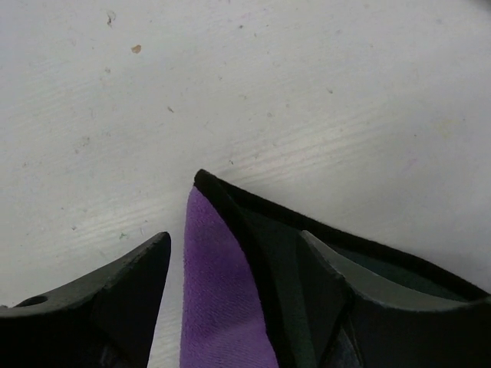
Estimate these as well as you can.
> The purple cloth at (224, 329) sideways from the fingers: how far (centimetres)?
Left: 0.8 cm.
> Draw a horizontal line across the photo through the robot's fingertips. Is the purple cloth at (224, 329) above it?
No.
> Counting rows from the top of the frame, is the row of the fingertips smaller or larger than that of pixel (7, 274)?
Smaller.
